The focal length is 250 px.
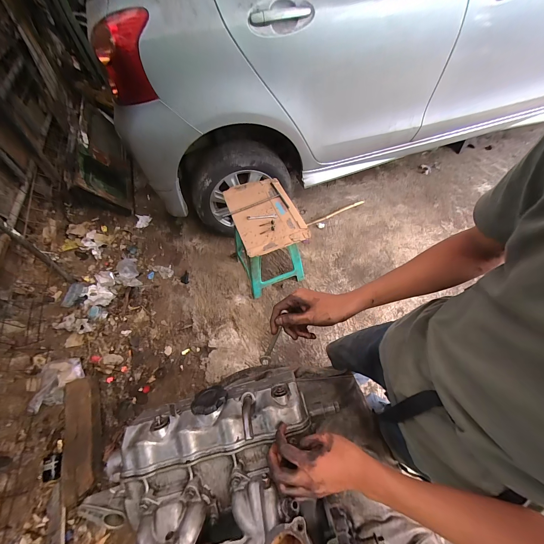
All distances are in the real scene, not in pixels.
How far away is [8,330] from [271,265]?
1279 mm

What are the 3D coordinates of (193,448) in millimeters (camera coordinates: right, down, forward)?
(-127, 285, 410)

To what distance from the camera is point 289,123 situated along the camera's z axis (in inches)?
44.26

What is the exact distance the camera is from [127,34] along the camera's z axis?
89.1cm

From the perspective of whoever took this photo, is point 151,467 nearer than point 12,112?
Yes

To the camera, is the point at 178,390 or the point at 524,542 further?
the point at 178,390

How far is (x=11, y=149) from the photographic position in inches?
51.76

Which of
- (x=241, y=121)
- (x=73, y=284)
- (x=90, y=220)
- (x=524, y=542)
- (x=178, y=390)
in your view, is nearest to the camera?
(x=524, y=542)

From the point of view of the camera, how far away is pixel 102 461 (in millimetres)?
1054

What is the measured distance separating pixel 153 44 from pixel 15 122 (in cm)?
101.6

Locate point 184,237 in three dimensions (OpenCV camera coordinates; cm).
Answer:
(-58.1, -23.1, 168.2)

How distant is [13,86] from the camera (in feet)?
4.426

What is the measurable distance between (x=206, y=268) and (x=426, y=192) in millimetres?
1553

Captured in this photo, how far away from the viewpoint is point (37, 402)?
3.487 feet

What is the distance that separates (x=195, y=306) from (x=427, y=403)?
1266 millimetres

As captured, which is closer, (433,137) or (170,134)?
(170,134)

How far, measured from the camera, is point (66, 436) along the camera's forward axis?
1.050 meters

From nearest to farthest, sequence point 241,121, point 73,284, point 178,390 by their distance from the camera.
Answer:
1. point 241,121
2. point 178,390
3. point 73,284

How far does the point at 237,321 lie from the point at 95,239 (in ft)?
3.445

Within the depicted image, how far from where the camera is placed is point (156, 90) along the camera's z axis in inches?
39.29

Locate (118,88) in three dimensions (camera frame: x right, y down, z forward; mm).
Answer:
(-610, -729, 1011)

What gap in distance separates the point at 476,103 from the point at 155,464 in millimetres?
1937

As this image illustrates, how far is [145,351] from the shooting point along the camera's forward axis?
1.297m
